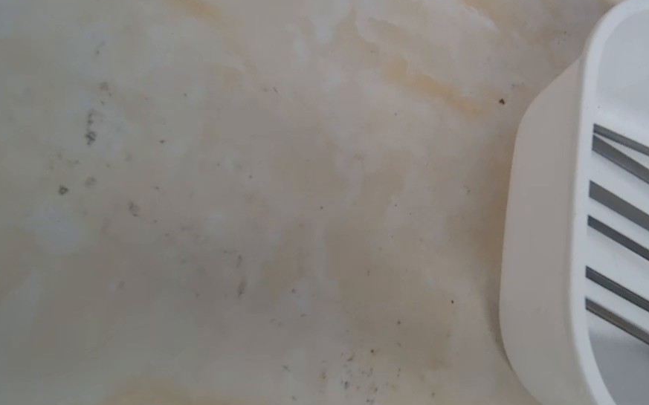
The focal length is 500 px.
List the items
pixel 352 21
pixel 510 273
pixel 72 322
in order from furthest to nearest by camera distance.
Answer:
pixel 352 21 > pixel 510 273 > pixel 72 322

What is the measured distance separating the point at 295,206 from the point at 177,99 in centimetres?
5.3

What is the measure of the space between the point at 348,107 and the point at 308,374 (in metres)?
0.096

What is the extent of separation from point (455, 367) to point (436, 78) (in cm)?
11.5

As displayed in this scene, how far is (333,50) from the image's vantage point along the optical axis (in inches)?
8.05

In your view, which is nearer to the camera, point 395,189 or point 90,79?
point 90,79

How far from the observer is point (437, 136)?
21.0 centimetres

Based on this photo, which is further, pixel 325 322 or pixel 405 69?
pixel 405 69

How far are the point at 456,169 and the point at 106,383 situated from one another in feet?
0.474

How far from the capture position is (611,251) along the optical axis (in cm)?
22.1

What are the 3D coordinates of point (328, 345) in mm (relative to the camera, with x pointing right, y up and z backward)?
(3, -49, -183)

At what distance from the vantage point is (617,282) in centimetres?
21.6

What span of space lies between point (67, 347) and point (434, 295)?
0.406ft

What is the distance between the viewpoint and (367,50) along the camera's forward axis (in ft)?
0.683

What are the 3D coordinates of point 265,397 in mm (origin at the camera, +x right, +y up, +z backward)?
(-19, -62, -175)

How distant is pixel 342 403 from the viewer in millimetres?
181

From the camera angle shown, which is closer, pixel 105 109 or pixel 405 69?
pixel 105 109

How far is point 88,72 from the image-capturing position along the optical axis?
0.181 meters

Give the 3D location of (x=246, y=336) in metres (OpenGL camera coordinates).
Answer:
(-0.025, -0.043, -0.177)

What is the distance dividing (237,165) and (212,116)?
18mm

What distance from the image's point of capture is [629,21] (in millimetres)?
172

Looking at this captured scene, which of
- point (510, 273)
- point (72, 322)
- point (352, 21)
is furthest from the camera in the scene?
point (352, 21)

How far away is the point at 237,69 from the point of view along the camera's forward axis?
19.3 cm
